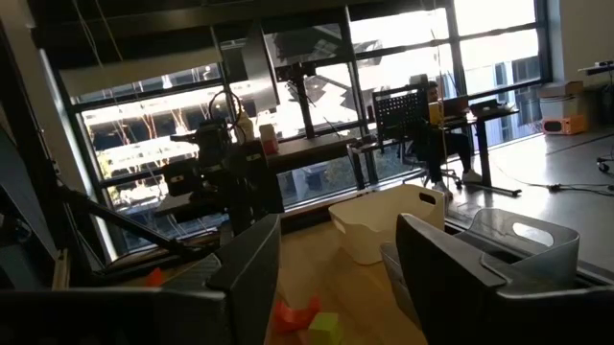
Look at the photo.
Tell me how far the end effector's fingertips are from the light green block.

30.1 cm

